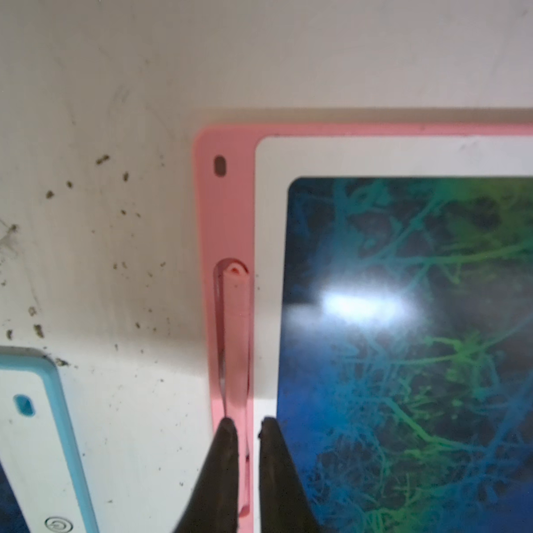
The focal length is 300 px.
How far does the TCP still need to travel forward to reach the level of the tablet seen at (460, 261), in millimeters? Something like 16 millimeters.
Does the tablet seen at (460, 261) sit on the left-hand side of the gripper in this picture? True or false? False
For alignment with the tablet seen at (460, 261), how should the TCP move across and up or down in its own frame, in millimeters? It's 61 millimeters to the right and 50 millimeters up in the gripper's frame.
